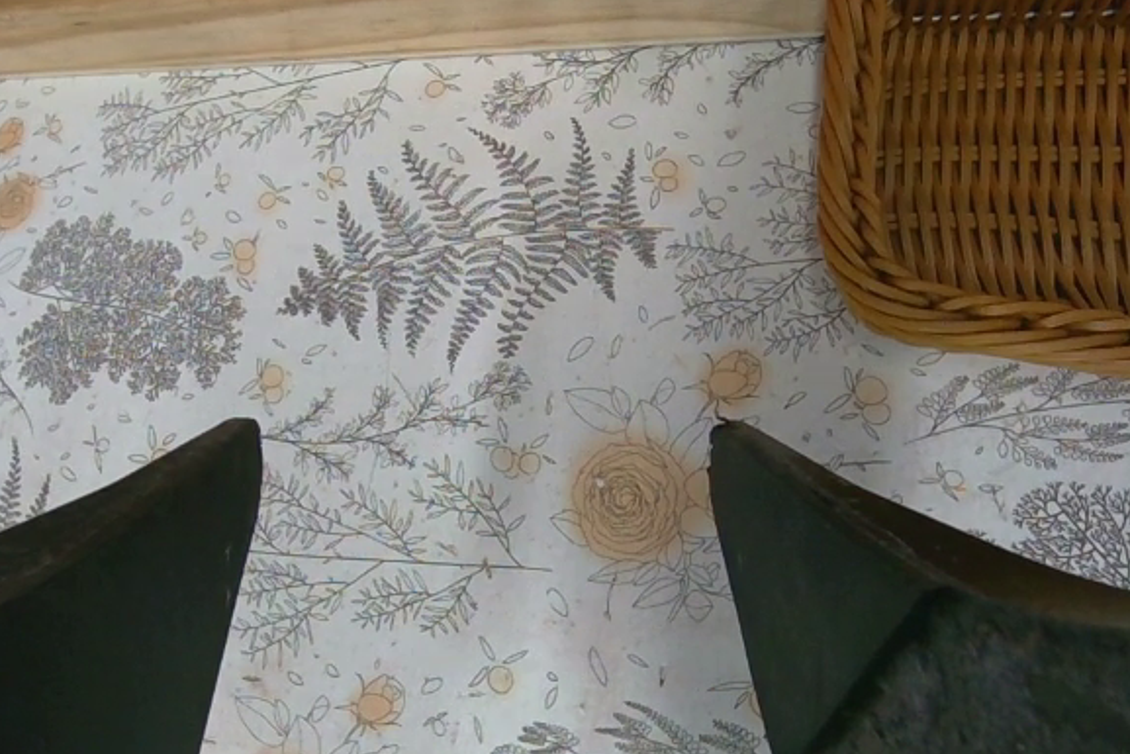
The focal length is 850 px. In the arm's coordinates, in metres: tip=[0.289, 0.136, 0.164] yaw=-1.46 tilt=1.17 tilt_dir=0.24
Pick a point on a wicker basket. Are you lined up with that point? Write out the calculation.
Wicker basket: at (1064, 141)
Going straight down, the gripper lands at: (625, 503)
Offset right in the picture ≈ 0.150 m
Offset up in the picture ≈ 0.112 m
Picture right, in the arm's axes = (cos(yaw), sin(yaw)) = (cos(-1.46), sin(-1.46)) = (0.111, -0.994)
Picture up, in the arm's axes = (-sin(yaw), cos(yaw)) = (0.994, 0.111)
Move = offset right × picture right + offset up × picture up = 0.150 × (0.111, -0.994) + 0.112 × (0.994, 0.111) = (0.128, -0.137) m
Target = tip + move = (0.289, 0.136) + (0.128, -0.137) = (0.417, -0.001) m
Length of the move = √(0.128² + (-0.137)²) = 0.187 m
Lined up (within 0.02 m)? 0.187 ≥ 0.02, so no
